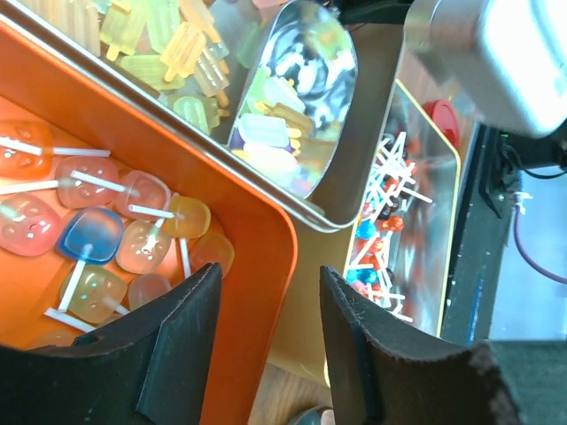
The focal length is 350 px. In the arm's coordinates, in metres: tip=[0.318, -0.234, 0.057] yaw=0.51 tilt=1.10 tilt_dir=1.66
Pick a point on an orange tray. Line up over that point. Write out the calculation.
Orange tray: at (42, 88)
Where the gripper would land: (270, 272)
Gap right in the picture ~ -0.085 m
Gap up in the picture ~ 0.058 m
Picture right, in the arm's axes = (cos(yaw), sin(yaw)) = (cos(0.51), sin(0.51)) = (0.873, 0.488)
Picture up, in the arm's axes = (-sin(yaw), cos(yaw)) = (-0.488, 0.873)
Move = gap right * picture right + gap up * picture up = -0.085 * (0.873, 0.488) + 0.058 * (-0.488, 0.873) = (-0.103, 0.009) m
New position = tip + move = (0.318, -0.234) + (-0.103, 0.009) = (0.215, -0.225) m
Length of the move = sqrt((-0.103)**2 + 0.009**2) = 0.103 m
Lined up already (within 0.02 m)? 0.103 >= 0.02, so no
